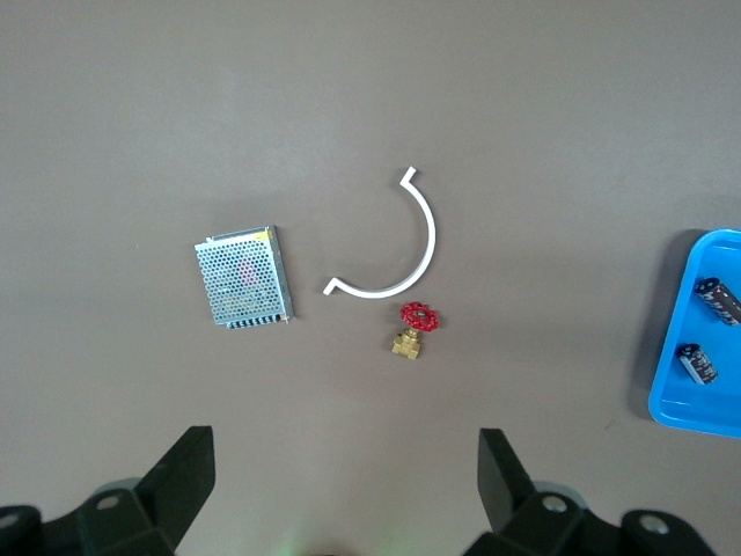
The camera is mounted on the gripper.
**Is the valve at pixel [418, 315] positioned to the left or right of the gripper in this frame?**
right

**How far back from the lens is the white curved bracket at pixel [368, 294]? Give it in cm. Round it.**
59

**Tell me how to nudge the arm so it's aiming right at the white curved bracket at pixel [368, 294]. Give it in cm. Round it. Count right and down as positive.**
(0, -1)

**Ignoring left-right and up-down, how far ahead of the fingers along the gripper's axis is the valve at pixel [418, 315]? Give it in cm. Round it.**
41

